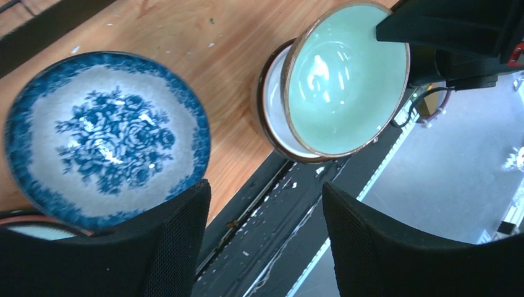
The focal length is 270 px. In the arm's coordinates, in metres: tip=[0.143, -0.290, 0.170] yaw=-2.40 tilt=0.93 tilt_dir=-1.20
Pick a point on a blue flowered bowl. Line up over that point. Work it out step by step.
Blue flowered bowl: at (108, 137)
Going straight down, the gripper lands at: (202, 162)
Offset right in the picture: about -0.086 m
Offset up in the picture: about 0.025 m
Picture right, in the arm's axes = (cos(yaw), sin(yaw)) = (cos(-2.40), sin(-2.40)) = (-0.737, -0.675)
Picture up, in the arm's axes = (-sin(yaw), cos(yaw)) = (0.675, -0.737)
Move = offset right * picture right + offset up * picture up = -0.086 * (-0.737, -0.675) + 0.025 * (0.675, -0.737) = (0.080, 0.040) m
New position = tip + move = (0.143, -0.290) + (0.080, 0.040) = (0.223, -0.250) m
Distance to move = sqrt(0.080^2 + 0.040^2) = 0.089 m
Lined up before the move (within 0.02 m)? 0.089 >= 0.02, so no
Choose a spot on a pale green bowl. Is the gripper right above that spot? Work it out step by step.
Pale green bowl: at (346, 69)
Going straight down, the gripper lands at: (202, 162)
Offset right in the picture: about 0.102 m
Offset up in the picture: about 0.089 m
Picture right, in the arm's axes = (cos(yaw), sin(yaw)) = (cos(-2.40), sin(-2.40)) = (-0.737, -0.675)
Picture up, in the arm's axes = (-sin(yaw), cos(yaw)) = (0.675, -0.737)
Move = offset right * picture right + offset up * picture up = 0.102 * (-0.737, -0.675) + 0.089 * (0.675, -0.737) = (-0.015, -0.134) m
New position = tip + move = (0.143, -0.290) + (-0.015, -0.134) = (0.128, -0.424) m
Distance to move = sqrt((-0.015)^2 + (-0.134)^2) = 0.135 m
Lined up (within 0.02 m)? 0.135 >= 0.02, so no
